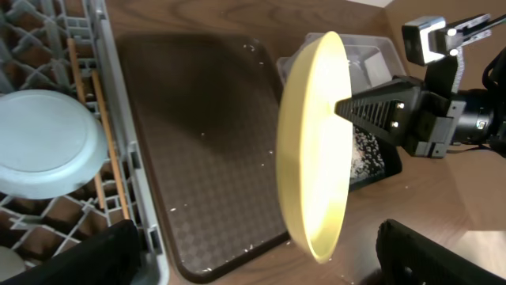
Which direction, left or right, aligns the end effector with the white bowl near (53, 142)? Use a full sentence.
In the photo, the white bowl near (53, 142) is found to the left of the gripper.
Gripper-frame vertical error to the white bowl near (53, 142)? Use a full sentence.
The up/down move of the end effector in its own frame that lines it up with the white bowl near (53, 142) is 3.8 centimeters down.
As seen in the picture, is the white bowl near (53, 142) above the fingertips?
Yes.
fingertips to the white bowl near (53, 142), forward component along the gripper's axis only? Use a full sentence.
Moving straight along its axis, the tool tip reaches the level of the white bowl near (53, 142) after 15.6 centimeters.
